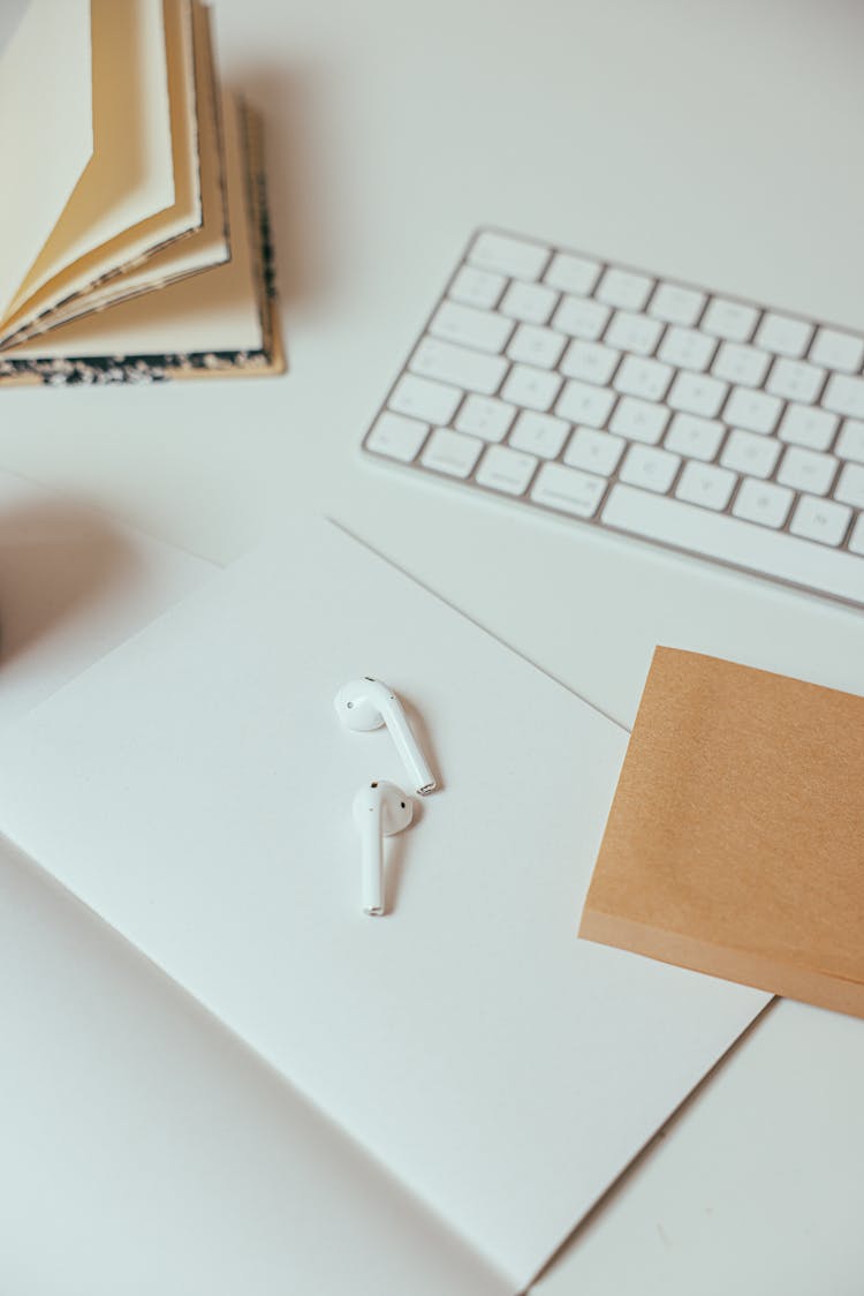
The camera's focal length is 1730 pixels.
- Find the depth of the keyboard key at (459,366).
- 588 millimeters.
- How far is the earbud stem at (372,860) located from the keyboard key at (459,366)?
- 194 millimeters.
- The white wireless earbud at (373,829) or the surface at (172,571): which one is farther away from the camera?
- The surface at (172,571).
